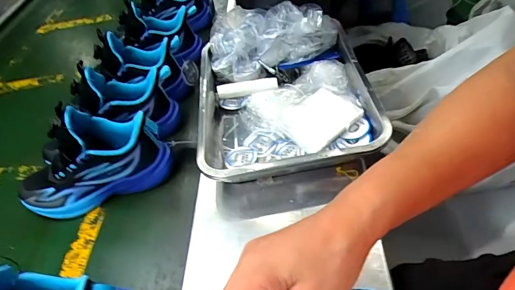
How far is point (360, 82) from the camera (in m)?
0.53
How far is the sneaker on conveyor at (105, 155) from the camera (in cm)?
55.4
